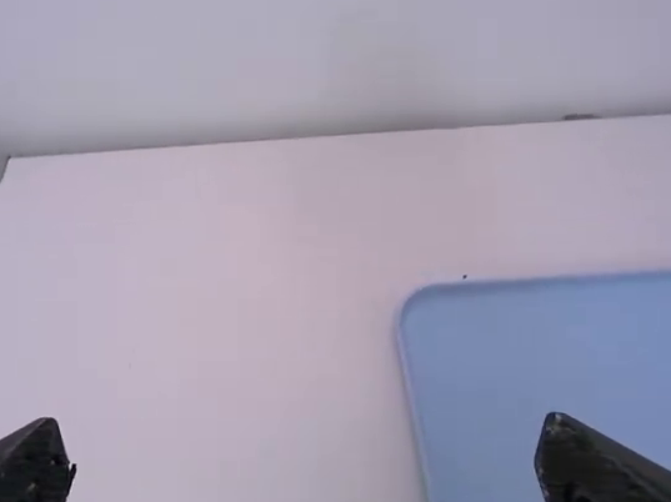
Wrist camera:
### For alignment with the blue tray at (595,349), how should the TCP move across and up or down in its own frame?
20.2 cm right, 12.6 cm down

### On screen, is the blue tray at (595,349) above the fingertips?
yes

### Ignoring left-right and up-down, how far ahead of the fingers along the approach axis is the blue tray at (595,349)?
20.6 cm

